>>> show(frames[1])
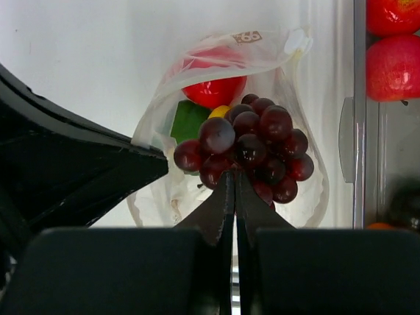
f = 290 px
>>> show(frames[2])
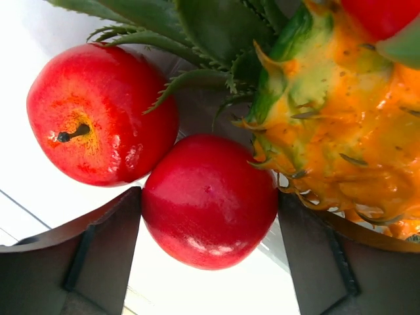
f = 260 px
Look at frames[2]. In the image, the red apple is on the left.
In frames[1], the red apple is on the right.
